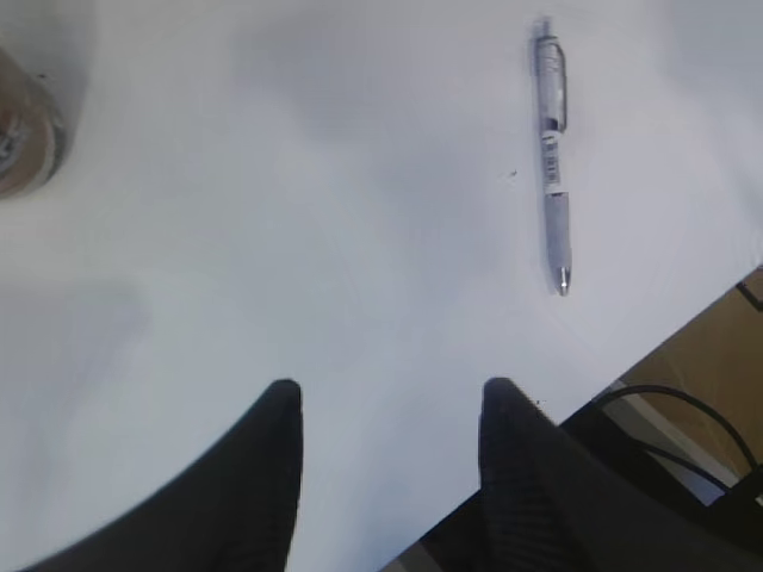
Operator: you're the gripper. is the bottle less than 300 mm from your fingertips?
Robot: yes
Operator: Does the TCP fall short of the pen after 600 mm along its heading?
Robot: no
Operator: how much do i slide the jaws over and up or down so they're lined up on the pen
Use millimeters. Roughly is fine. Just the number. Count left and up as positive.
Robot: (-85, 64)
